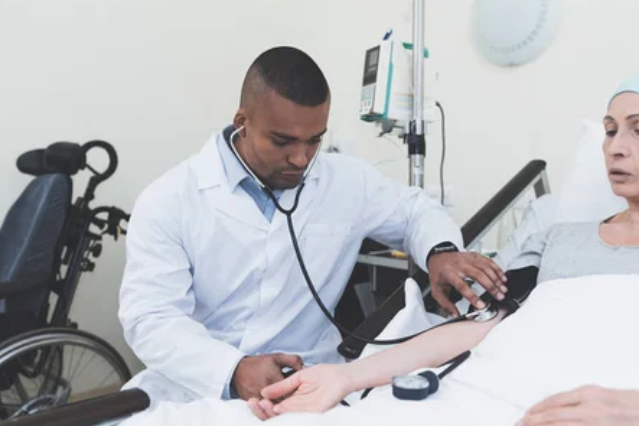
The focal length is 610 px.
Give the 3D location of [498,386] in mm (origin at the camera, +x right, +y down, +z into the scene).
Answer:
(257, 249, 863)

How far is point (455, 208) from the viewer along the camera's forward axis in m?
2.56

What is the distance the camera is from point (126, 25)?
2.78 metres

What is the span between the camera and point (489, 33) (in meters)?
2.31

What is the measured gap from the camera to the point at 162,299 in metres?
1.34

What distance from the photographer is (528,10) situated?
2.17 meters

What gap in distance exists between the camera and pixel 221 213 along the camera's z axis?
1.43 m

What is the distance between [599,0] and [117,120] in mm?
2006

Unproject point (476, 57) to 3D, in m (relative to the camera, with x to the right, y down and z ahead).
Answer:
(0.63, -0.63, 2.44)

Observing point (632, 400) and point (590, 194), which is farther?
point (590, 194)

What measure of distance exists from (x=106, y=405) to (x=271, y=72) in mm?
738

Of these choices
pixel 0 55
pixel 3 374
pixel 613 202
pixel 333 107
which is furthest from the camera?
pixel 333 107

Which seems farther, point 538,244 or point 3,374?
point 3,374

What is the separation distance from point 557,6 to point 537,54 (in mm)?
173

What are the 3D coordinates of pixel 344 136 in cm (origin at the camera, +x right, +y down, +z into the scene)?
(13, -38, 308)

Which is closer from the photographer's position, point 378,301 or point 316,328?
point 316,328

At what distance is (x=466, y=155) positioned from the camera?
2508mm

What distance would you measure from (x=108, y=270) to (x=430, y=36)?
175 cm

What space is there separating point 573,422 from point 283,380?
1.60 ft

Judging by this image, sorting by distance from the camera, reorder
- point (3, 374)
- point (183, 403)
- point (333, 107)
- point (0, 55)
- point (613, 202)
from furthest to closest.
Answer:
1. point (333, 107)
2. point (0, 55)
3. point (3, 374)
4. point (613, 202)
5. point (183, 403)

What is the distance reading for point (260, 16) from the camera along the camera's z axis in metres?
3.27

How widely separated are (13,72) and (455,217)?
188 cm

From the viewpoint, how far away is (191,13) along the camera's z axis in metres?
3.00
